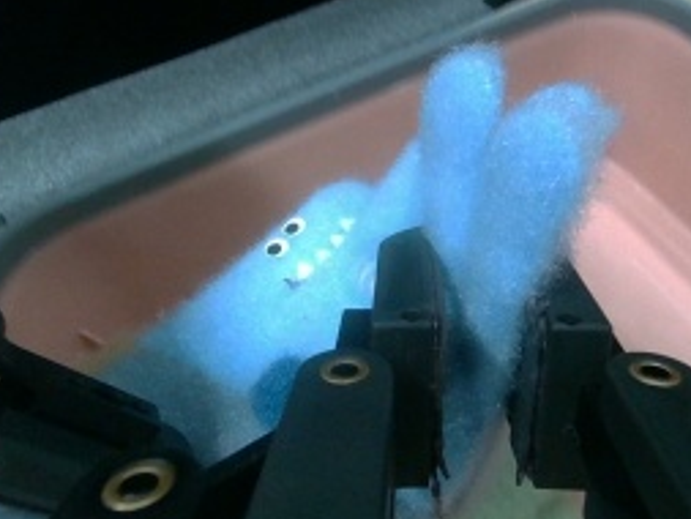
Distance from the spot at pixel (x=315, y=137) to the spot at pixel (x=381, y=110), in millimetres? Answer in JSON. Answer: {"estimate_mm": 27}
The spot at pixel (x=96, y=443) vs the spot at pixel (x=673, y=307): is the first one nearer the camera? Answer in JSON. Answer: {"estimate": true}
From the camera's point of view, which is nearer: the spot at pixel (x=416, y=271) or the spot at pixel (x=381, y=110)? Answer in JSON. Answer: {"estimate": "spot at pixel (x=416, y=271)"}
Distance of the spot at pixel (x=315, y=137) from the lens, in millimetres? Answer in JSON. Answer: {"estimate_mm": 217}
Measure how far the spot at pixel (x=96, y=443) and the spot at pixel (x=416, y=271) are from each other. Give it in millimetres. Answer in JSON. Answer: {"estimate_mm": 48}
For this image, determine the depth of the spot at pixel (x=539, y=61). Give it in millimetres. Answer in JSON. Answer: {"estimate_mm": 235}
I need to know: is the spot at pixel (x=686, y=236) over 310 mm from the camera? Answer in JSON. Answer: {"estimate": false}
